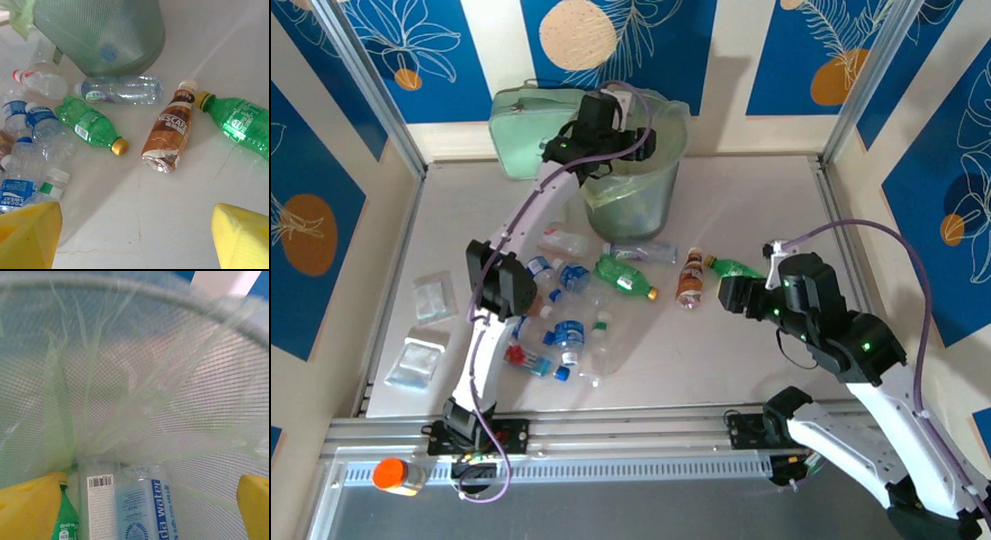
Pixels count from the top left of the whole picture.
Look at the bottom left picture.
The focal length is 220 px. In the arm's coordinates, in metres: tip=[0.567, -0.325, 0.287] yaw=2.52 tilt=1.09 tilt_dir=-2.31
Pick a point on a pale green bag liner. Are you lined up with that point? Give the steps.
Pale green bag liner: at (78, 384)
Where the gripper would land, going straight down: (109, 535)
Error right in the picture: about -0.046 m
Error up in the picture: about 0.092 m
Picture right, in the arm's axes = (cos(yaw), sin(yaw)) = (cos(2.52), sin(2.52)) = (-0.813, 0.582)
Picture up, in the arm's axes = (-sin(yaw), cos(yaw)) = (-0.582, -0.813)
Move = error right * picture right + error up * picture up = -0.046 * (-0.813, 0.582) + 0.092 * (-0.582, -0.813) = (-0.016, -0.102) m
Goal = tip + move = (0.567, -0.325) + (-0.016, -0.102) = (0.551, -0.427) m
Length of the move = sqrt((-0.016)^2 + (-0.102)^2) = 0.103 m
Lined up (within 0.02 m)? 0.103 >= 0.02, so no
